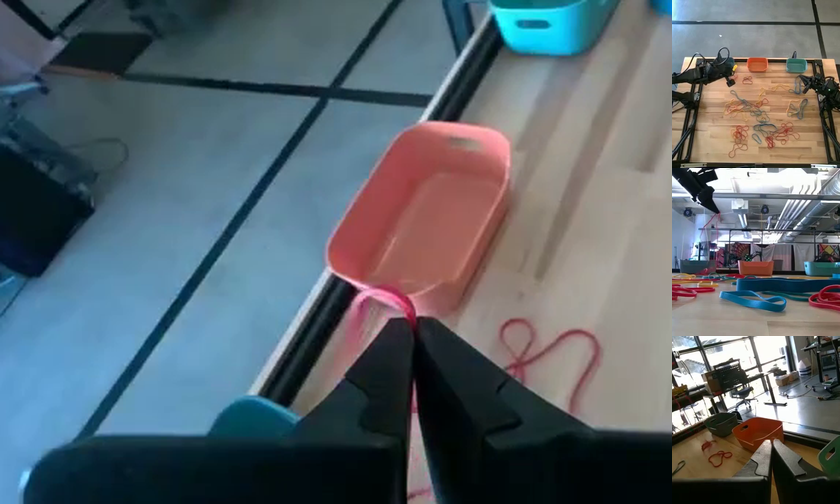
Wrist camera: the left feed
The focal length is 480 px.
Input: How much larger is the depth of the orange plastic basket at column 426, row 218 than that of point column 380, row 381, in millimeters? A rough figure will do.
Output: 339 millimetres, approximately.
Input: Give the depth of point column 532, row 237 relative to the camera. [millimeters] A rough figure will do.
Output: 359 millimetres from the camera.
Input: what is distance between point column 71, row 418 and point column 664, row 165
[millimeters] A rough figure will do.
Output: Best guess: 2022 millimetres.
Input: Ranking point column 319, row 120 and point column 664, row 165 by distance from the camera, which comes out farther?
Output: The farther one is point column 319, row 120.
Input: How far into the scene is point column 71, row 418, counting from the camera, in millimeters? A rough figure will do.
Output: It's roughly 1802 millimetres from the lens.
